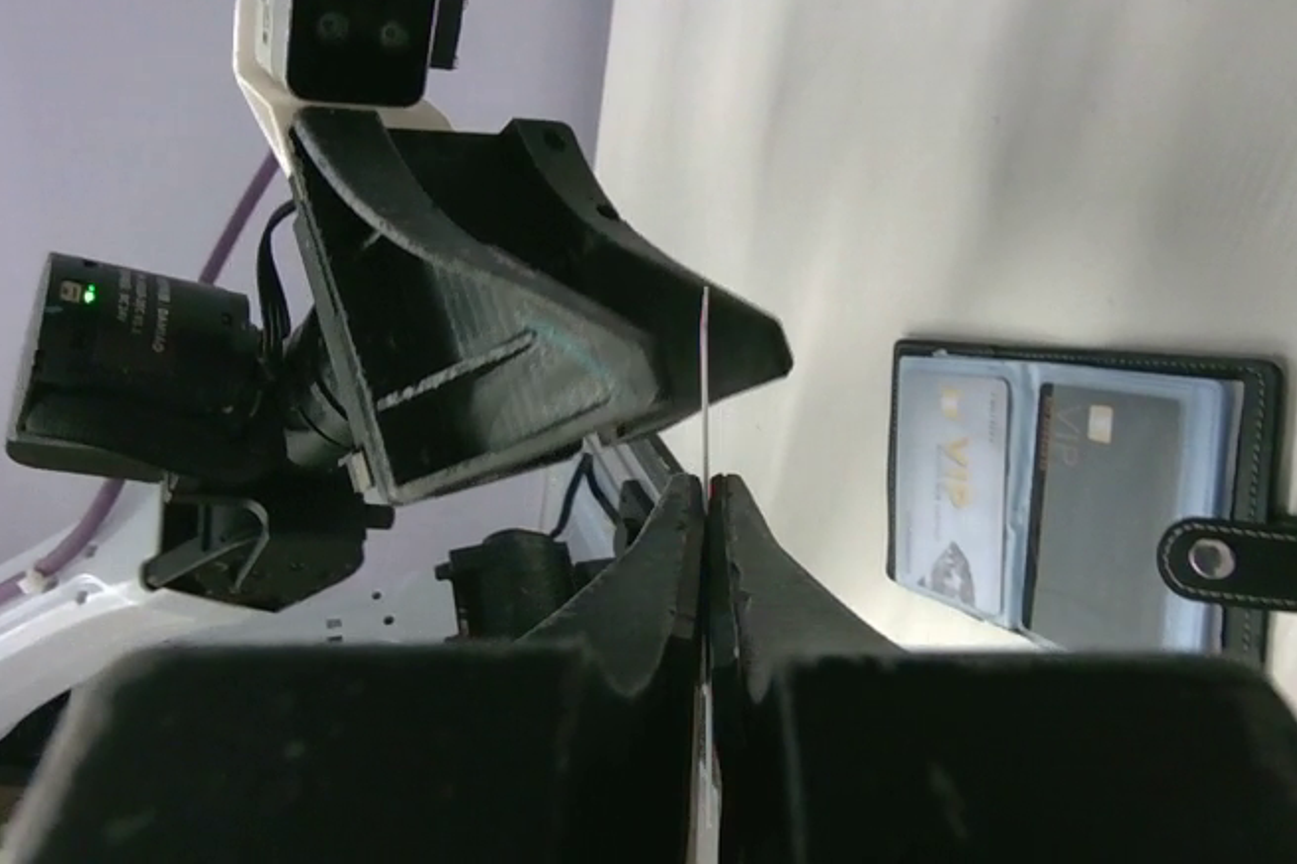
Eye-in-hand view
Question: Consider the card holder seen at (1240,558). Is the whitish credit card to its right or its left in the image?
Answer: Left.

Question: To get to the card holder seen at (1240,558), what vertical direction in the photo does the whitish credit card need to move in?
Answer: Down.

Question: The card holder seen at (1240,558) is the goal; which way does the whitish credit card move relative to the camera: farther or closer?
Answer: Closer.

